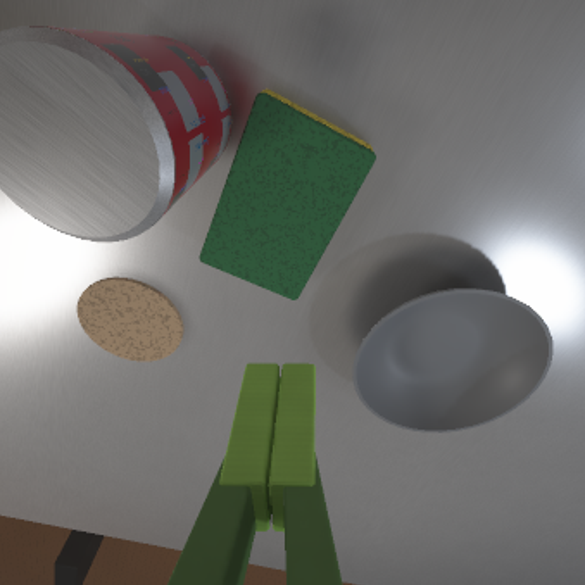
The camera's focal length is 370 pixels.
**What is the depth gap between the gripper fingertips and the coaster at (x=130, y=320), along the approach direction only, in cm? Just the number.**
16.2

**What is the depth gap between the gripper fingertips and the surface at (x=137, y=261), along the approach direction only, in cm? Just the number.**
16.5

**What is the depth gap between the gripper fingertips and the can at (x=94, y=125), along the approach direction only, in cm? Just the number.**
5.4

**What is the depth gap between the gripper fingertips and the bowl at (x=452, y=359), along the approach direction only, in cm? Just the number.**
15.7

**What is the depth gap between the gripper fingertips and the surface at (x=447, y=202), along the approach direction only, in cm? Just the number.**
16.1

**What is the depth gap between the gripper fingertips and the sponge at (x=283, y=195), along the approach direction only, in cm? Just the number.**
13.8

